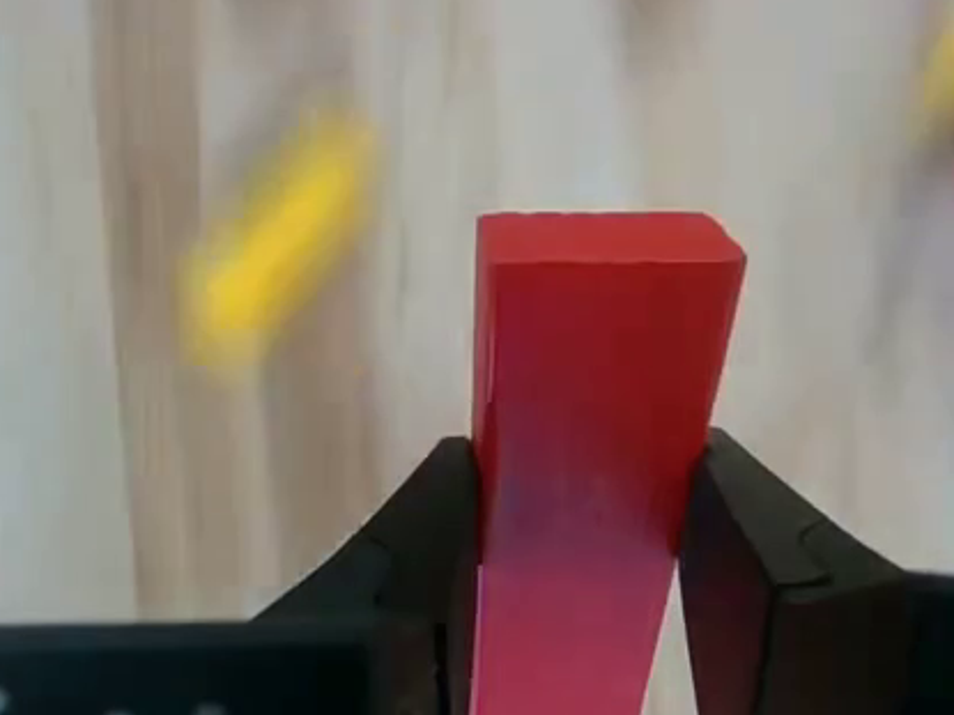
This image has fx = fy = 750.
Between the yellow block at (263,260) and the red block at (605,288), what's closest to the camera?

The red block

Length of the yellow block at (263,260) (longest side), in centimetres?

Around 9.6cm

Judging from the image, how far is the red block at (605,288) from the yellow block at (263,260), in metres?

Around 0.172m

